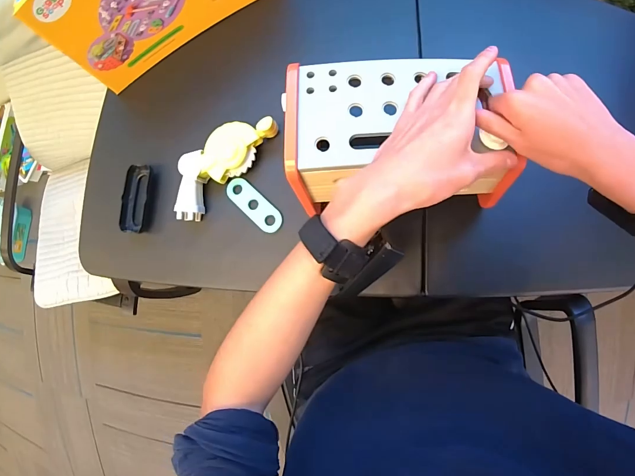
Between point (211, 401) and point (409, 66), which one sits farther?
point (409, 66)

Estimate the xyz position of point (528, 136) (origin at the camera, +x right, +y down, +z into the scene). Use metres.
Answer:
(0.170, -0.084, 0.250)

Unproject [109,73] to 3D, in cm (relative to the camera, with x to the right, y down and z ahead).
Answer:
(-39.8, -29.5, 53.8)

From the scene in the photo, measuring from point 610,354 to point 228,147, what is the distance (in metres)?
1.492

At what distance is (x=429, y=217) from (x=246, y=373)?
32.3 cm

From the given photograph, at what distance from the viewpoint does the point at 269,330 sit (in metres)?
0.288

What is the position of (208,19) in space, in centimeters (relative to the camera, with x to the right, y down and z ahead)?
(-21.1, -39.0, 54.7)

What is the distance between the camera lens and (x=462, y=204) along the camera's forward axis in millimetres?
470

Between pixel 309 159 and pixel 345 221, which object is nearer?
pixel 345 221

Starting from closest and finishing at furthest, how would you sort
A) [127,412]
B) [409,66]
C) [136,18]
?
[409,66], [136,18], [127,412]

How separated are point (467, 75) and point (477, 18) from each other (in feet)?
1.159

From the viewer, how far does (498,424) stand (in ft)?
0.995

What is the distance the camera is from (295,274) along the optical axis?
0.289 meters

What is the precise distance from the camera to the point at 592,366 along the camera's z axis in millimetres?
403

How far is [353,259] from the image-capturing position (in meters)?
0.288

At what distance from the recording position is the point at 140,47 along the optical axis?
52.1cm

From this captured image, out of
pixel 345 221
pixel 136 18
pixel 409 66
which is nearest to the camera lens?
pixel 345 221

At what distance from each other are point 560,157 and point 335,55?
402 millimetres

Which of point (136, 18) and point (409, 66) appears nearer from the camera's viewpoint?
point (409, 66)

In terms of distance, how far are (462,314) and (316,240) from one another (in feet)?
1.272

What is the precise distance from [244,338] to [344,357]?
292 millimetres

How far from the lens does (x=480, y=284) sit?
18.62 inches

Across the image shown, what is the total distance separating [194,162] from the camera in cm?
50.4
